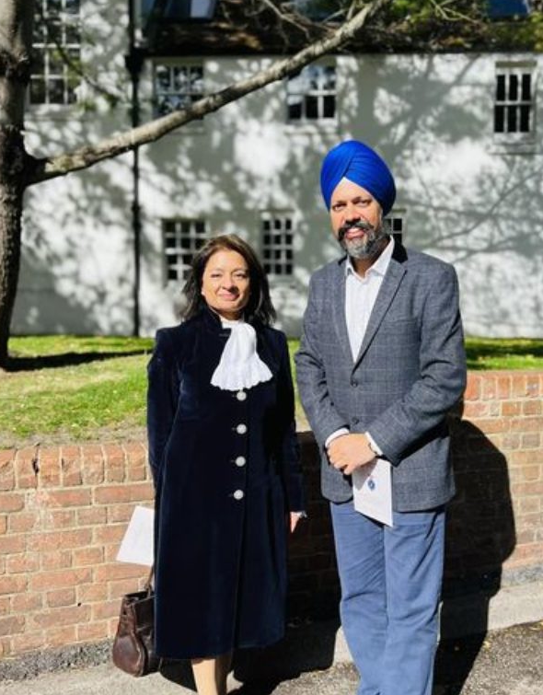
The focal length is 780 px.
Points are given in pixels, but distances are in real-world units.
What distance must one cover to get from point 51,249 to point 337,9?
8.76 m

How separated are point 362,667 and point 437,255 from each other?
14.9 meters

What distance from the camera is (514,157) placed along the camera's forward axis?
55.8 feet

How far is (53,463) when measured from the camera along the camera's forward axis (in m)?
3.52

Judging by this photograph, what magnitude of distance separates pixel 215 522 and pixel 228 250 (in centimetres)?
99

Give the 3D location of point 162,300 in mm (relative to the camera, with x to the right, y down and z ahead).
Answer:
(-2390, -1029, 17226)

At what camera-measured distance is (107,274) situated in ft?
56.0

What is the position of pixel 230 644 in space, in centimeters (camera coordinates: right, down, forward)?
(-15, 109, 285)

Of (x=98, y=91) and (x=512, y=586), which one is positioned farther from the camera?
(x=98, y=91)

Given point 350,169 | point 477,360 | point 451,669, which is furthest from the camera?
point 477,360

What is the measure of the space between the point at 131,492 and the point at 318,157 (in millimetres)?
14468

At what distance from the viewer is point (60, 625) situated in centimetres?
360

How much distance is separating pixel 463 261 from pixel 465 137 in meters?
2.72

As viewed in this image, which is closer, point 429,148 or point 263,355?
point 263,355

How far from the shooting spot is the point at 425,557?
276 cm

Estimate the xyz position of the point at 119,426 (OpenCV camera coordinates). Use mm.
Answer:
(-949, 495, 4895)

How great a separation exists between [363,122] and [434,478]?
15411 millimetres

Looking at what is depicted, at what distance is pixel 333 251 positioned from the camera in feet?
56.6

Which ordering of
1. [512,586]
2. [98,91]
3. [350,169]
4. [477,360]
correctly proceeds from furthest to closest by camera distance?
[98,91], [477,360], [512,586], [350,169]

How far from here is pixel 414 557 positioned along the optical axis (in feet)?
8.97

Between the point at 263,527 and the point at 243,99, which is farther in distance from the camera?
the point at 243,99

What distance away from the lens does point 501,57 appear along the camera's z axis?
1668cm

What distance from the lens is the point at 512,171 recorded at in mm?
16994
